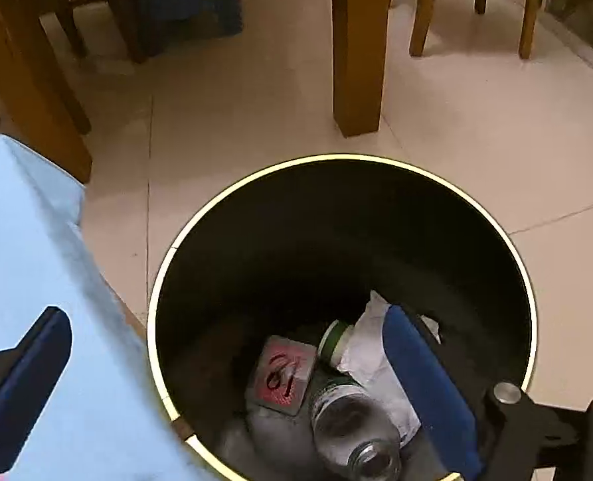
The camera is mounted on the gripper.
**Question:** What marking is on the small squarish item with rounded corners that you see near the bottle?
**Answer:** It has dark, number-like characters over a red printed area.

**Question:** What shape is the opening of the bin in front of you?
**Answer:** Round

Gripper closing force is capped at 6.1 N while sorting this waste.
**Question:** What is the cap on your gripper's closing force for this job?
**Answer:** 6.1 N

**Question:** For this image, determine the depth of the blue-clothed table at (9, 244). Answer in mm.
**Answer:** 223 mm

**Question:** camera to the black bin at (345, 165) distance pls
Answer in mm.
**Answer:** 298 mm

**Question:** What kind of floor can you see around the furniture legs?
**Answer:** A pale tiled floor

